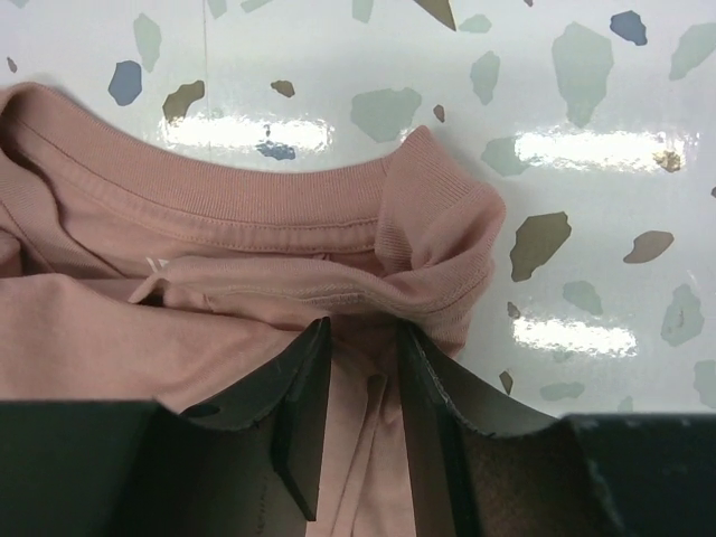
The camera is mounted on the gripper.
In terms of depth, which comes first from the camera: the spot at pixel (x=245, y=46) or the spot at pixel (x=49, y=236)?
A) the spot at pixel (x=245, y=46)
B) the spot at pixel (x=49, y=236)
A)

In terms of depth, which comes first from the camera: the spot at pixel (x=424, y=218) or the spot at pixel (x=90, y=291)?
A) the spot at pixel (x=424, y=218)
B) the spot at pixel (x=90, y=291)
A)

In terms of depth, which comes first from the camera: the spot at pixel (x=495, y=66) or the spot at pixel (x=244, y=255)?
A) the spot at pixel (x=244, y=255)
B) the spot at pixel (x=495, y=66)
B)

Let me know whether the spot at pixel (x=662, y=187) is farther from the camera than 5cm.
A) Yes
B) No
A)

